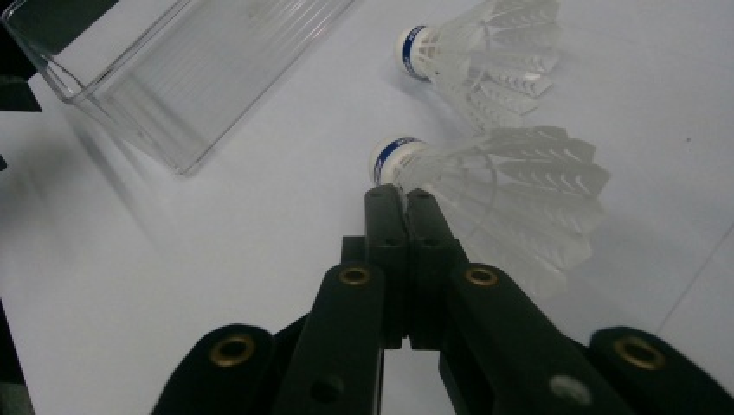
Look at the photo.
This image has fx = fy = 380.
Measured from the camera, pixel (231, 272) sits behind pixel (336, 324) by 14.0 cm.
